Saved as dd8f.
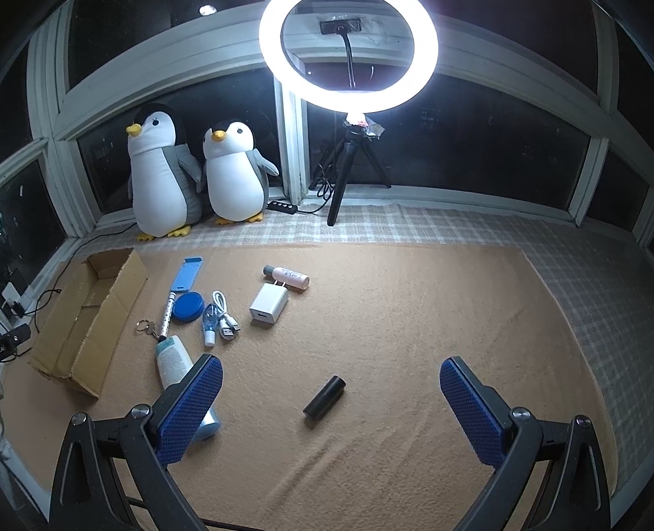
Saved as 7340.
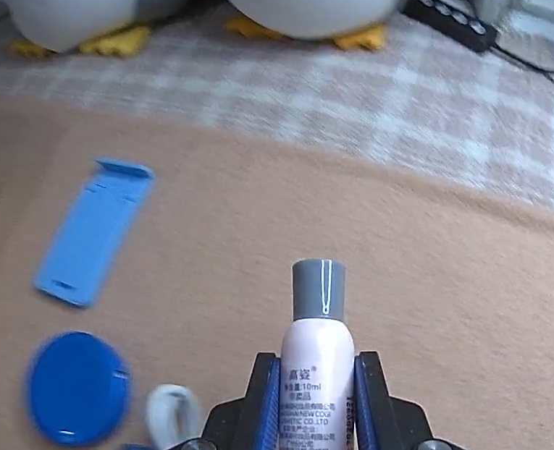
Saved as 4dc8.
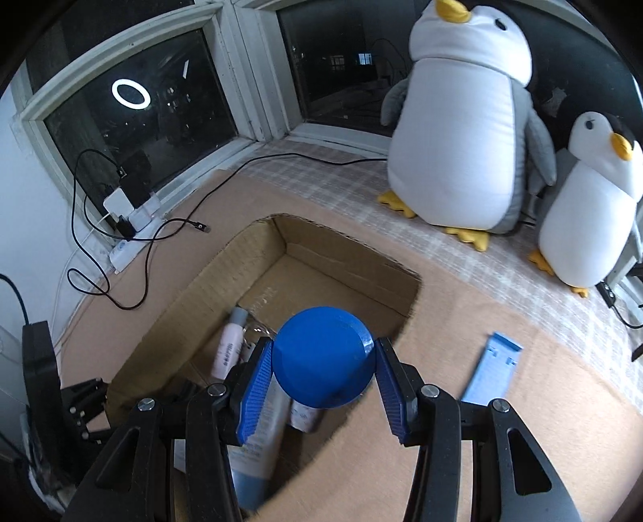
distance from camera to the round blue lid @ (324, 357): 11 centimeters
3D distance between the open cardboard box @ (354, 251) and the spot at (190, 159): 46 centimeters
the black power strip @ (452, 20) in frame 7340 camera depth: 25 centimeters
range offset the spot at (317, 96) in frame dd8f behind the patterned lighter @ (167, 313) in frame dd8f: 5 centimeters
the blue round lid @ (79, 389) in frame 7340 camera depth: 16 centimeters
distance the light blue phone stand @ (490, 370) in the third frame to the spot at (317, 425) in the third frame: 15 centimeters
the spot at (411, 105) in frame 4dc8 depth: 20 centimeters
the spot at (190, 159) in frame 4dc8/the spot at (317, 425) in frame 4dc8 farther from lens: the spot at (190, 159) in frame 4dc8
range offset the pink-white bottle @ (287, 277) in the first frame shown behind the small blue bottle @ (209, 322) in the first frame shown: 6 centimeters
